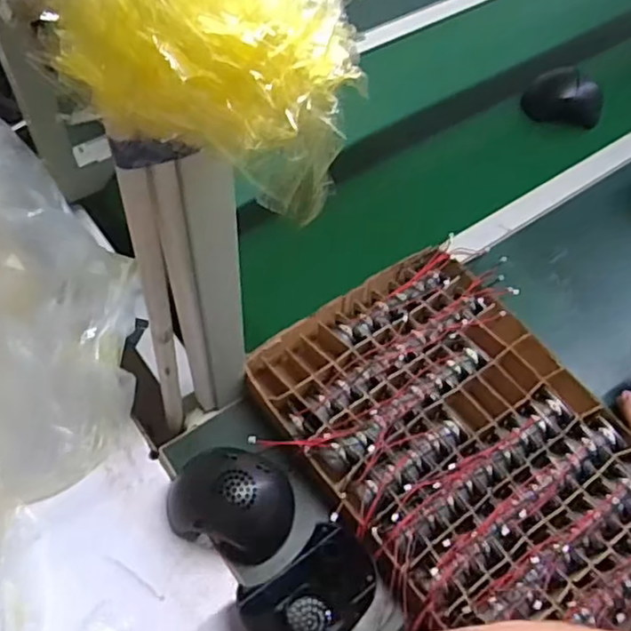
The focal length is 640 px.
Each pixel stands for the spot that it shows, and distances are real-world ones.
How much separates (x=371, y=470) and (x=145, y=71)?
1.609 feet

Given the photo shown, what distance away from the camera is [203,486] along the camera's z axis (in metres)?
0.640

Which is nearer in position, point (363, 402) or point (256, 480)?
point (256, 480)

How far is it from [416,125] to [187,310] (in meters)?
0.787

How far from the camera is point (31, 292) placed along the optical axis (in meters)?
0.720

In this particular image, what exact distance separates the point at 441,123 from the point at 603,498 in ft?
2.440

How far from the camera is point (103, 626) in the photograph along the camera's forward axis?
62.3cm

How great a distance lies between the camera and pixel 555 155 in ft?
3.531

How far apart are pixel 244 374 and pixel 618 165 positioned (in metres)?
0.699

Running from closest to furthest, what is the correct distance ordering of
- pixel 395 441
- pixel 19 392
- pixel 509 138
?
pixel 19 392, pixel 395 441, pixel 509 138

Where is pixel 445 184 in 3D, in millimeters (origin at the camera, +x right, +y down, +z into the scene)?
(242, -244, 1191)

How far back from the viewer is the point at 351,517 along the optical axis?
654 mm

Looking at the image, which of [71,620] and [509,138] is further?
[509,138]

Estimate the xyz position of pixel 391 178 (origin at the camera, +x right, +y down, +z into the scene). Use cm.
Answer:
(14.7, -26.5, 123.5)

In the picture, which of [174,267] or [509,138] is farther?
[509,138]

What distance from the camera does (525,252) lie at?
3.004ft

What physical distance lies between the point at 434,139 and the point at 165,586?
2.936 ft

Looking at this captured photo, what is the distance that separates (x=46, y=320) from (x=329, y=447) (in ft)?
1.110

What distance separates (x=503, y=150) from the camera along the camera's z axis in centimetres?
112.6

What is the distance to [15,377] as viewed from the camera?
2.060ft

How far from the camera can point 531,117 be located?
1106mm

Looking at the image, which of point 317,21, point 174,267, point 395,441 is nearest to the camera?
point 317,21

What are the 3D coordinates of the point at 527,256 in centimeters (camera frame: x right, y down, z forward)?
(30.2, -8.4, 91.2)
